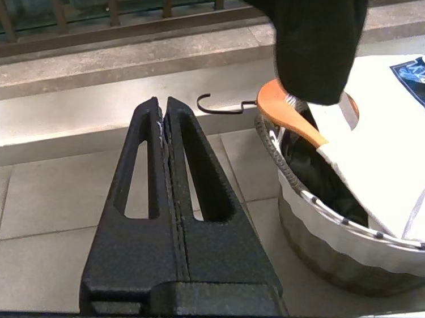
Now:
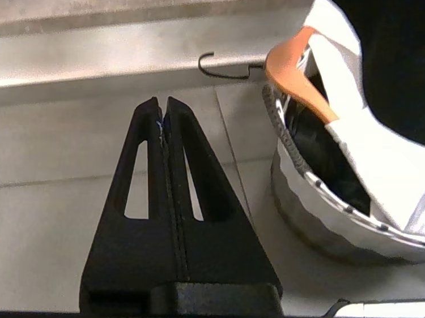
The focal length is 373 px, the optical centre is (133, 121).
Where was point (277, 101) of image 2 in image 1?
[270, 131]
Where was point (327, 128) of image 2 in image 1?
[318, 152]
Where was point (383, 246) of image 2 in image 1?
[387, 260]
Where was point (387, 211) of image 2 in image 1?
[381, 221]
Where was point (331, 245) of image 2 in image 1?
[343, 270]
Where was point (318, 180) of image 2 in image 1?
[313, 197]
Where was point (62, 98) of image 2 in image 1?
[76, 152]
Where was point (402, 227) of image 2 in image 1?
[398, 236]
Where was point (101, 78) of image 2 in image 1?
[112, 131]
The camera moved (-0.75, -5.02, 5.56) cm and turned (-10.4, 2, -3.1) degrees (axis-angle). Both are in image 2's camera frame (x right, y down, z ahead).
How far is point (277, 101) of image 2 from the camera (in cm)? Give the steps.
Match in image 1: (270, 131)
Lens distortion: small
Without the rotation = (270, 131) rotated by (10.4, -2, 3.1) degrees = (258, 70)
Parallax in y = 70 - 101 = -31 px
Pixels from centre = 70 - 121 = -51 px
Depth = (focal length × move down - pixels from centre × move ahead) / parallax = (373 × (-5.02) - (-51) × 5.56) / (-31) = (-1872.46 - (-283.56)) / (-31) = -1588.9 / (-31) = 51.3 cm
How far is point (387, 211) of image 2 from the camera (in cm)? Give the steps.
Match in image 1: (381, 221)
Lens distortion: small
Without the rotation = (381, 221) rotated by (10.4, -2, 3.1) degrees = (351, 162)
Parallax in y = 162 - 211 = -49 px
Pixels from centre = 162 - 121 = 41 px
Depth = (focal length × move down - pixels from centre × move ahead) / parallax = (373 × (-5.02) - 41 × 5.56) / (-49) = (-1872.46 - 227.96) / (-49) = -2100.42 / (-49) = 42.9 cm
